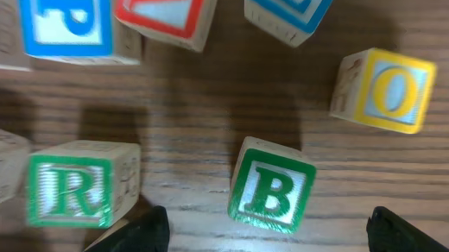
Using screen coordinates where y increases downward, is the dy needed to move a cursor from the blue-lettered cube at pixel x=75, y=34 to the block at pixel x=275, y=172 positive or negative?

positive

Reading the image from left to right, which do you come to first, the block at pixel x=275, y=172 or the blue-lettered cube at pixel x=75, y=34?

the blue-lettered cube

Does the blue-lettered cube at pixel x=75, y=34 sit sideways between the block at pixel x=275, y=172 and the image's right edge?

no

